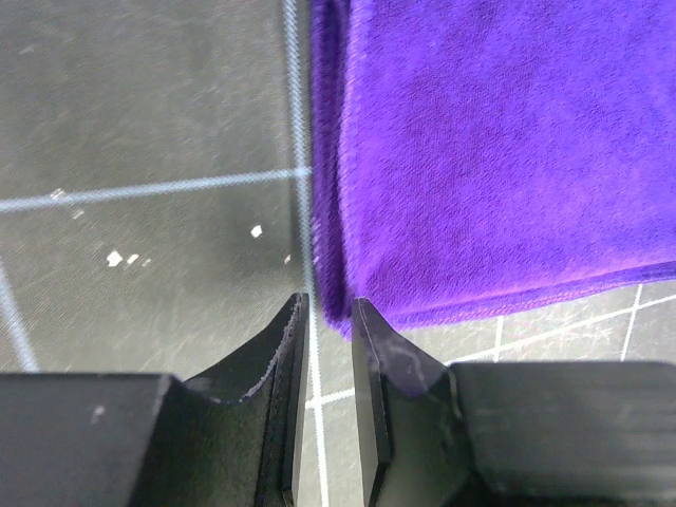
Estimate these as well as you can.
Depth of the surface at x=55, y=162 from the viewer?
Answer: The camera is 128 mm from the surface at x=55, y=162.
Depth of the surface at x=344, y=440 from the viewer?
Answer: The camera is 211 mm from the surface at x=344, y=440.
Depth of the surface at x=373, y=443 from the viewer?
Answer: The camera is 75 mm from the surface at x=373, y=443.
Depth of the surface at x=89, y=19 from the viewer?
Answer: The camera is 120 mm from the surface at x=89, y=19.
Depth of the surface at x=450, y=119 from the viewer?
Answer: The camera is 170 mm from the surface at x=450, y=119.
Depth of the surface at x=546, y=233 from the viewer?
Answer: The camera is 200 mm from the surface at x=546, y=233.
